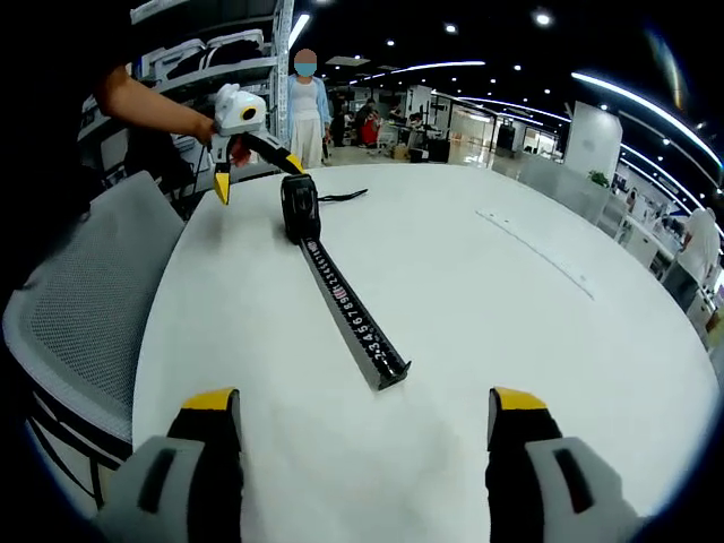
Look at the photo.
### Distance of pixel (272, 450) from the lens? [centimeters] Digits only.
12.2

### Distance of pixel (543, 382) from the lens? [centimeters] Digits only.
16.3

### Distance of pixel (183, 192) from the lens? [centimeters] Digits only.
84.5

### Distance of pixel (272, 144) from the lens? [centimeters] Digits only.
32.0

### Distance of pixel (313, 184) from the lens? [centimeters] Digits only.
30.1

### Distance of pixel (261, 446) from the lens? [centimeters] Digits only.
12.3

